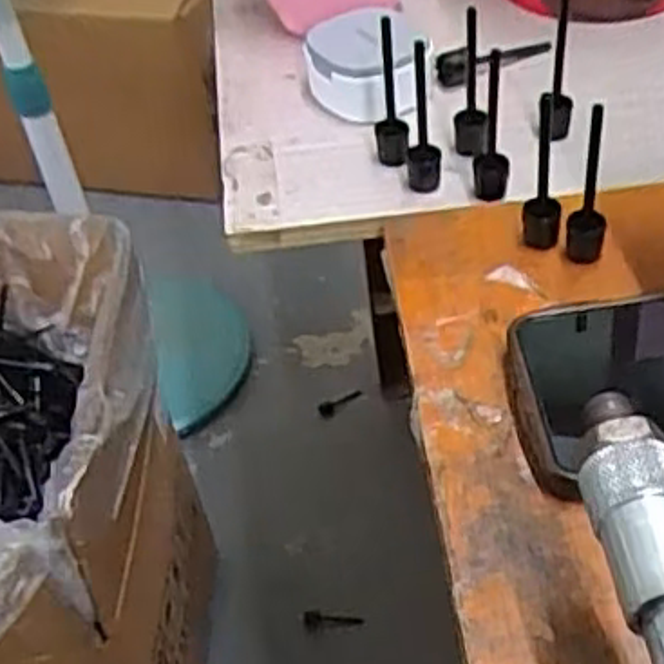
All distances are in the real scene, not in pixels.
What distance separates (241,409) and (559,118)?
3.138 ft

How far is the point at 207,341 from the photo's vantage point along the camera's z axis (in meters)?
1.458

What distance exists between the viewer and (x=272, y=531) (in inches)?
48.62

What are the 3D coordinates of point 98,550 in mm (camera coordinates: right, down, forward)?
(-159, 152, 707)

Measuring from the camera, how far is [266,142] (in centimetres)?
46.9

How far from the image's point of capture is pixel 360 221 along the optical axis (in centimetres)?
42.9

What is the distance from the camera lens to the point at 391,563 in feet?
3.747

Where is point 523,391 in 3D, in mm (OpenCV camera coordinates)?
(65, 20, 336)

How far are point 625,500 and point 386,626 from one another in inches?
35.96

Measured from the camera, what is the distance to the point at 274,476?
4.199 ft

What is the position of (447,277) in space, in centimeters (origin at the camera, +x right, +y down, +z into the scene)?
(4.5, -2.0, 39.4)

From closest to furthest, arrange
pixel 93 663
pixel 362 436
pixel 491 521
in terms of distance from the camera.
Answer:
pixel 491 521
pixel 93 663
pixel 362 436

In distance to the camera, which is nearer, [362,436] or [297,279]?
[362,436]

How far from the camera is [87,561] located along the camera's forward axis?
70.8cm

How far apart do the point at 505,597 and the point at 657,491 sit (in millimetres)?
82

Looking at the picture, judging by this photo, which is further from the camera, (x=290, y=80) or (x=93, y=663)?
(x=93, y=663)

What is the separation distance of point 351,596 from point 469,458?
2.680ft

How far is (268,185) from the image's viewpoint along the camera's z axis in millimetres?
451

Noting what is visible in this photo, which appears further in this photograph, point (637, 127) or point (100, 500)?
point (100, 500)

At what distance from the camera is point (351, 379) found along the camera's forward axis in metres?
1.356

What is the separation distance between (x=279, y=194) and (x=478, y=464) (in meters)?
0.168

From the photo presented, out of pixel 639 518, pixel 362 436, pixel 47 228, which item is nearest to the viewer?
pixel 639 518

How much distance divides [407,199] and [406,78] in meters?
0.065
